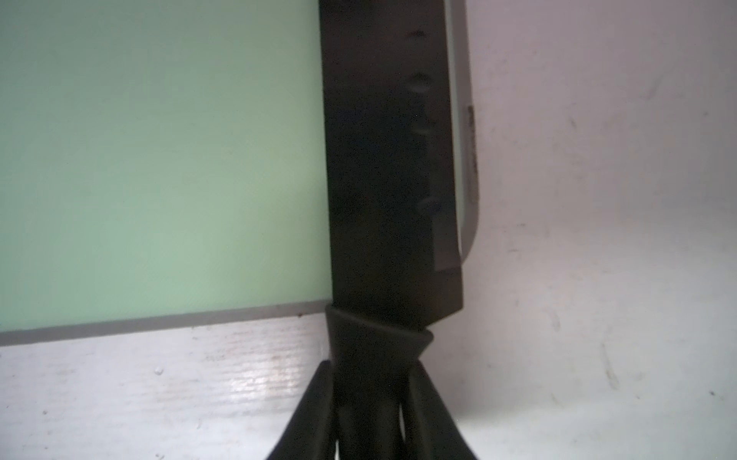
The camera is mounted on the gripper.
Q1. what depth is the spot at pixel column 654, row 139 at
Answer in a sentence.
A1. I'd say 0.094m.

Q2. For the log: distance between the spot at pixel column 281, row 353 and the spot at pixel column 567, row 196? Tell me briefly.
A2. Straight line: 0.119m.

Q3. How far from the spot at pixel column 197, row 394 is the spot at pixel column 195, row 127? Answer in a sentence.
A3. The distance is about 0.091m.

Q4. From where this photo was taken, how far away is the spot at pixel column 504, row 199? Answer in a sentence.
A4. I'd estimate 0.094m.

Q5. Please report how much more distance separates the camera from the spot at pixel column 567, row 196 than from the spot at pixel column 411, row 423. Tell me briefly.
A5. 0.020m more distance.

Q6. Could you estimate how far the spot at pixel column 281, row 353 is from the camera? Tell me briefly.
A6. About 0.096m.

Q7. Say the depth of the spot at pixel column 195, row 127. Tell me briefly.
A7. Roughly 0.090m from the viewpoint.

